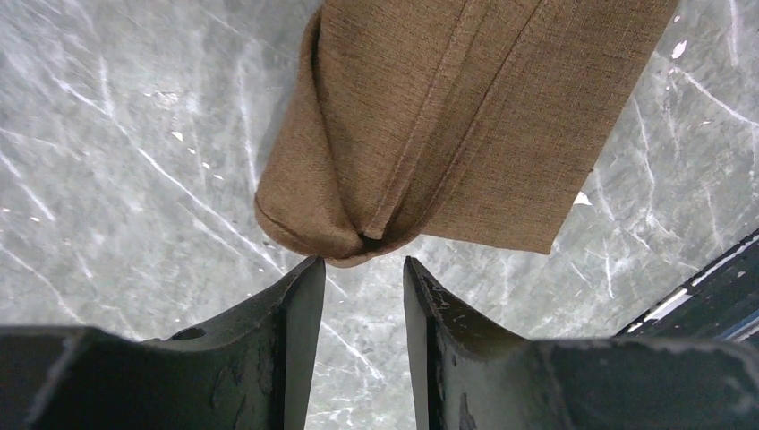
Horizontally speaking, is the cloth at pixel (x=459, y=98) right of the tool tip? yes
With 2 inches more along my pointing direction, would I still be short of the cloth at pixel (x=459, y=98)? yes
